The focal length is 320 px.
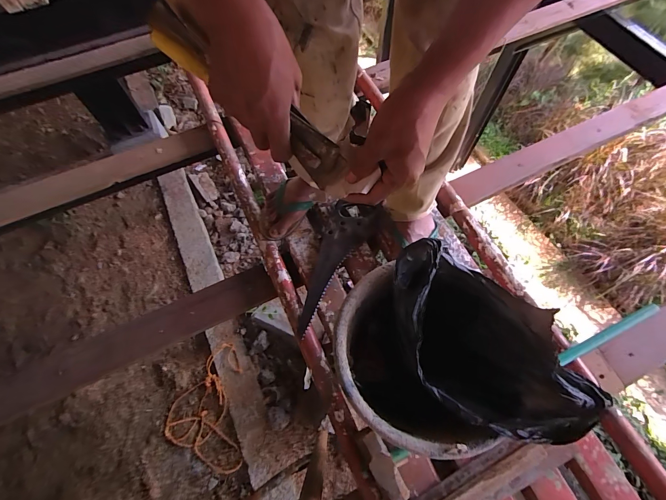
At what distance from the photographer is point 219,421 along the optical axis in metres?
1.46

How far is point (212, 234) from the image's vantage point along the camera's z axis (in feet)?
6.42

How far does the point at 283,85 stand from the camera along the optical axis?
0.32 metres

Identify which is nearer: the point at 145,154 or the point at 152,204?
the point at 145,154

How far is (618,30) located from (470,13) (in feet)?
5.50

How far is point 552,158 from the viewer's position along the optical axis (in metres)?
0.93

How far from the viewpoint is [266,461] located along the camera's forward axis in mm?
1408

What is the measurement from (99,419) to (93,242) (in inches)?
39.06

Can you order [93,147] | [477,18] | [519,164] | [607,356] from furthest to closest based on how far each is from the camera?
[93,147] → [519,164] → [607,356] → [477,18]

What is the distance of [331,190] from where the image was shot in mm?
391

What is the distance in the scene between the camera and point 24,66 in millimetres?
1263

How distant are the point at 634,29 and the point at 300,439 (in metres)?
2.26

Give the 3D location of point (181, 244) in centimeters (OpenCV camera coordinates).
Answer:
(-85.4, -2.8, 181.2)

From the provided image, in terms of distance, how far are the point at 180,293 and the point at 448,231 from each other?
5.056 feet

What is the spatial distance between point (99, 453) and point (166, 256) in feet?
3.15

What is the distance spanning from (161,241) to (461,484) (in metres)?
1.87

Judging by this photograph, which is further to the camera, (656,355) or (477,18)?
(656,355)

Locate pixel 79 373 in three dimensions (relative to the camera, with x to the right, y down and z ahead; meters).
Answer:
(-0.521, 0.254, 0.660)

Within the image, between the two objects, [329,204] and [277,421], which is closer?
[329,204]

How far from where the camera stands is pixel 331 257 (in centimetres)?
72.4

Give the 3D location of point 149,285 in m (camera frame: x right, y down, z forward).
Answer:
(-1.019, 0.198, 1.783)

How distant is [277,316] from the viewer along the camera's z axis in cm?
156.2

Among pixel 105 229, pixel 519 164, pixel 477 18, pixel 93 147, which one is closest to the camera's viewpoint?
pixel 477 18
